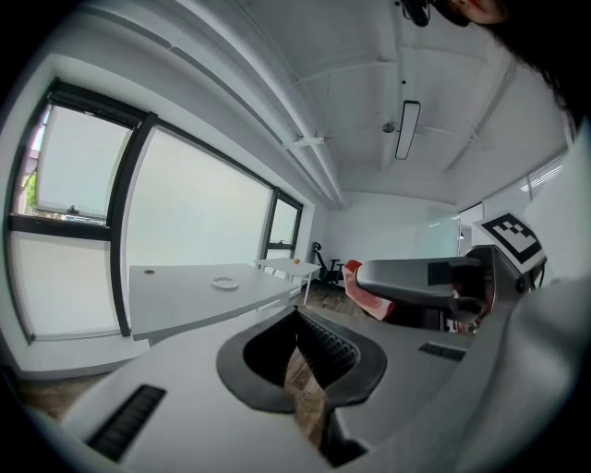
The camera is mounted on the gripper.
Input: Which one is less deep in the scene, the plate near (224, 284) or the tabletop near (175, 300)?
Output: The tabletop.
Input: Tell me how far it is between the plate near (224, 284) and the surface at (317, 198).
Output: Roughly 244.0 cm.
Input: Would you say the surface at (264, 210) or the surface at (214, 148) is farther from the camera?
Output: The surface at (264, 210).
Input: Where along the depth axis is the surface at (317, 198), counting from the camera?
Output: Roughly 273.5 cm.
